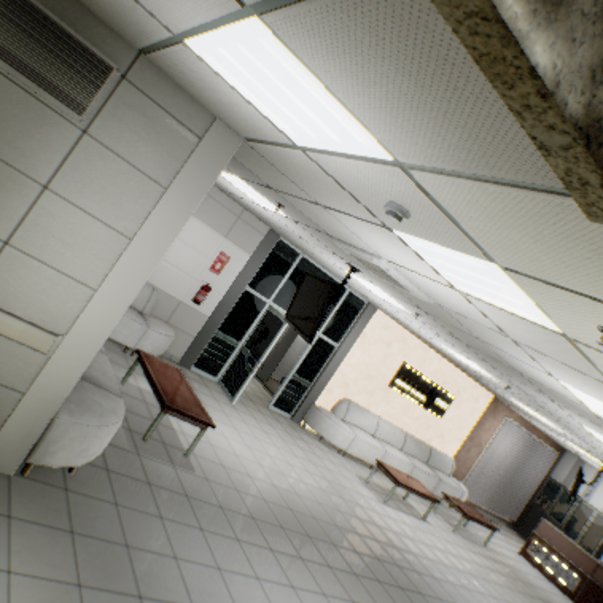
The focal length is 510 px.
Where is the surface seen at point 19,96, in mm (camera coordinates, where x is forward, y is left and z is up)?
(3215, 1907, 1390)

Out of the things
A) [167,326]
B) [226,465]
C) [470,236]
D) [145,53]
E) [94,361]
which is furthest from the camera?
[167,326]

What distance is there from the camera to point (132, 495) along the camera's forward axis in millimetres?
4989

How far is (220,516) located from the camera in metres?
5.78

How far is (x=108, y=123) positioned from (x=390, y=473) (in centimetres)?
940

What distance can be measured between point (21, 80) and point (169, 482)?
4.28 m

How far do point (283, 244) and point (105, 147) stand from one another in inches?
276

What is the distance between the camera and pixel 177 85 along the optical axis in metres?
3.68

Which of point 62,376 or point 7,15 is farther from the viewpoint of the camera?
point 62,376

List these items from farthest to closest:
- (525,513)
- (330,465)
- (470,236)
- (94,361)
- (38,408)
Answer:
(525,513) → (330,465) → (94,361) → (38,408) → (470,236)

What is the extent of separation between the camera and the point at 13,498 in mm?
3875

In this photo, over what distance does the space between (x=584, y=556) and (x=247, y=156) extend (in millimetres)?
14509

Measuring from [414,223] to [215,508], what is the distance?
4.17m

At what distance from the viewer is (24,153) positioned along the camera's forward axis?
3349 millimetres

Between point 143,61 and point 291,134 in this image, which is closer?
point 291,134

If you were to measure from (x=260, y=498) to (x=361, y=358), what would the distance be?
615 centimetres

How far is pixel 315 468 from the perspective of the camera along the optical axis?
32.3ft

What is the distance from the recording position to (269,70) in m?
2.32

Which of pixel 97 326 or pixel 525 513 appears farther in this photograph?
pixel 525 513

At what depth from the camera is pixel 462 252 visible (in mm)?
3246

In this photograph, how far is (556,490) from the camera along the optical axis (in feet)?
58.8

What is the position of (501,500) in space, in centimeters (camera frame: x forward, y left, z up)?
(1758, -641, -633)

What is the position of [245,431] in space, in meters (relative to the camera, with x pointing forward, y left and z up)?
(9.08, 1.01, -2.24)
